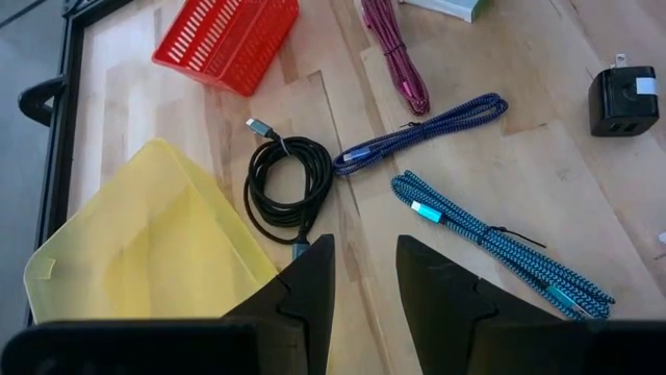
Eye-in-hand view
Query: In this picture, how far from the camera is the black plug cube located at <622, 89>? No need to be exact.
Result: It's roughly 225 millimetres from the lens.
Query: How far into the scene is the yellow bin located at <153, 255>, counting from the camera? No need to be exact.
Result: The depth is 354 millimetres.
Query: Compute the x-y correction (tool frame, no approach) needed to point the gripper at the yellow bin located at <153, 255>. No need to be exact.
Result: Roughly 204 millimetres to the left and 130 millimetres down.
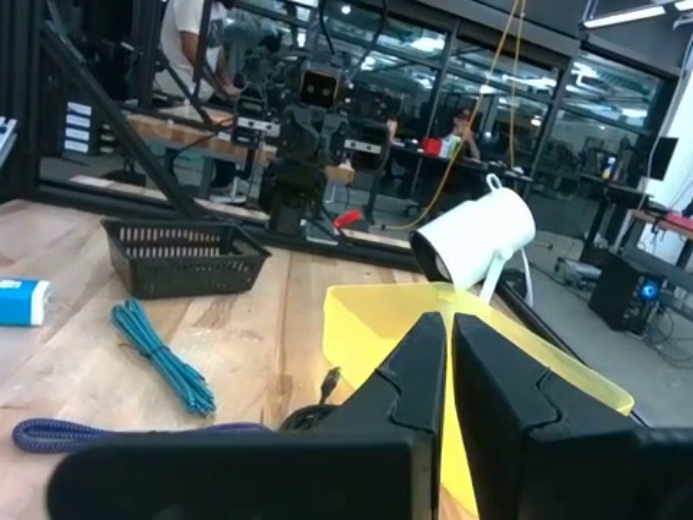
Query: In this picture, how far from the camera is the blue charger located at <15, 296>? No need to be exact.
Result: It's roughly 378 millimetres from the lens.
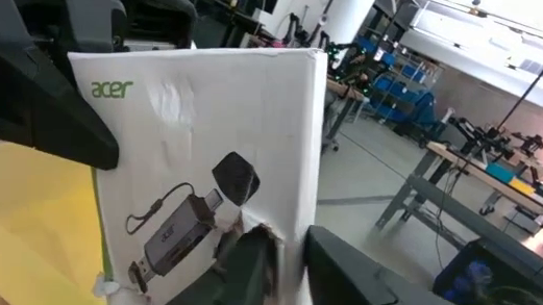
Query: In this picture, how far from the camera is the white Acer box located at <211, 112>? No need to be exact.
Result: It's roughly 100 millimetres from the lens.
